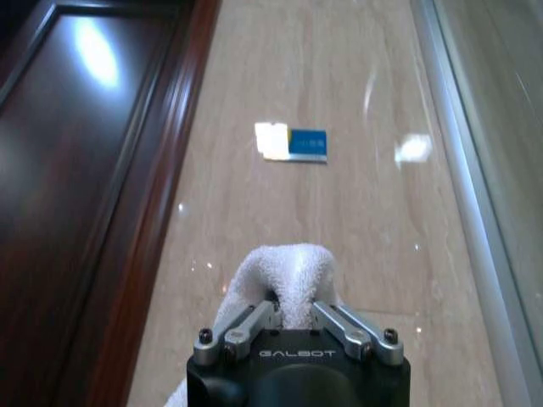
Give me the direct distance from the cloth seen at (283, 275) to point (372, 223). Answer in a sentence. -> The segment joining the cloth seen at (283, 275) and point (372, 223) has a length of 327 mm.
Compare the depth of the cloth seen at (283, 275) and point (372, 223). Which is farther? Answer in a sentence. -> Seen from the camera, of the cloth seen at (283, 275) and point (372, 223) the further one is point (372, 223).
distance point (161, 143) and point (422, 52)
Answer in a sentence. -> As the crow flies, point (161, 143) to point (422, 52) is 599 mm.
